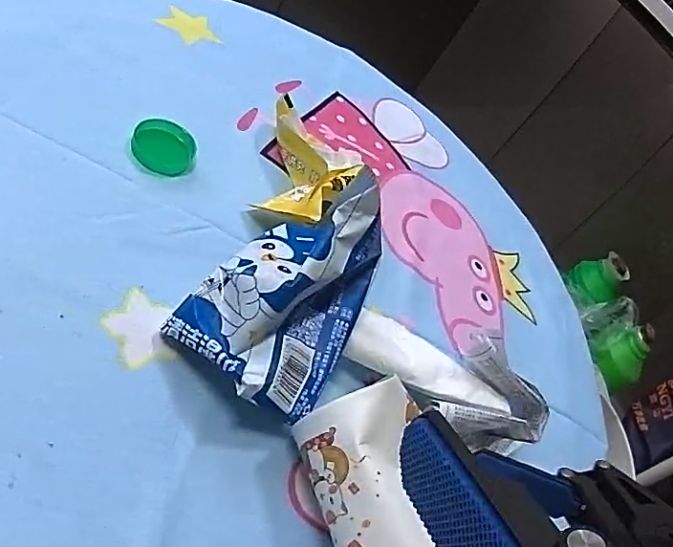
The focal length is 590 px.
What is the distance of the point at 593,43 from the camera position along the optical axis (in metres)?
1.319

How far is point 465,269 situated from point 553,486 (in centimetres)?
19.9

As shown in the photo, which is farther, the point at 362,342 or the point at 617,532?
the point at 362,342

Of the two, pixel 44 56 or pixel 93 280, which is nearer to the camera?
pixel 93 280

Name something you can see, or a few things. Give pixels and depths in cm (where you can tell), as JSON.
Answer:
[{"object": "white tube-like wrapper", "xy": [406, 353], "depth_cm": 29.6}, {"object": "yellow wrapper", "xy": [305, 171]}, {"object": "dented white paper cup", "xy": [354, 482], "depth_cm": 21.7}, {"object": "light blue cartoon cloth", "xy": [15, 347], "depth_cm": 21.1}, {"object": "green lid", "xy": [162, 145], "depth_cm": 31.5}]

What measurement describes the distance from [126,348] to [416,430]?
0.544ft

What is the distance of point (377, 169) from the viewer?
0.421m

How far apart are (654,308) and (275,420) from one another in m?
1.404

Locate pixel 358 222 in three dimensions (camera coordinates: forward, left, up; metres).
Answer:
(0.271, -0.011, 0.023)

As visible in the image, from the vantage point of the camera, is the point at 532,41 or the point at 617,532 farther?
the point at 532,41

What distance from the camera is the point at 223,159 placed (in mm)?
342

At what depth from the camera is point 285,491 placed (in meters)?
0.245

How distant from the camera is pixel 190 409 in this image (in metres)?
0.242

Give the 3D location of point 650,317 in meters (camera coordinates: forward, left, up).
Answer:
(1.378, -0.836, -0.113)

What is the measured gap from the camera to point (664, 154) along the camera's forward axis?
126.6 cm

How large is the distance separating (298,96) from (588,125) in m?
1.212

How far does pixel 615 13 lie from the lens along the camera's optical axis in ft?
4.121

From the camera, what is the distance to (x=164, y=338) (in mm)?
255
